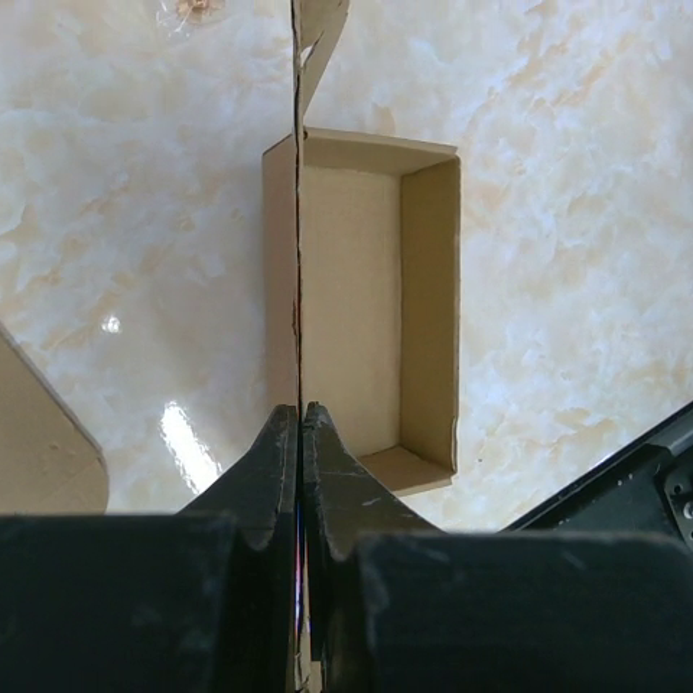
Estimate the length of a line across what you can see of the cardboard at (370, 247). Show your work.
Actual size: about 10.6 cm
Edges: (264, 247), (458, 247)
Size in the image = 458 - 264 = 194 px
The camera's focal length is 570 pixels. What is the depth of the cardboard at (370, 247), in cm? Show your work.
Depth = focal length * actual size / size in the image = 570 * 10.6 / 194 = 31.1 cm
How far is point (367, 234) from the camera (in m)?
0.33
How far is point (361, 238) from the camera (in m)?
0.33
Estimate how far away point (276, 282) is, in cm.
31.3
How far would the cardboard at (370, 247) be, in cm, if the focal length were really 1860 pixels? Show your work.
Depth = focal length * actual size / size in the image = 1860 * 10.6 / 194 = 101.6 cm
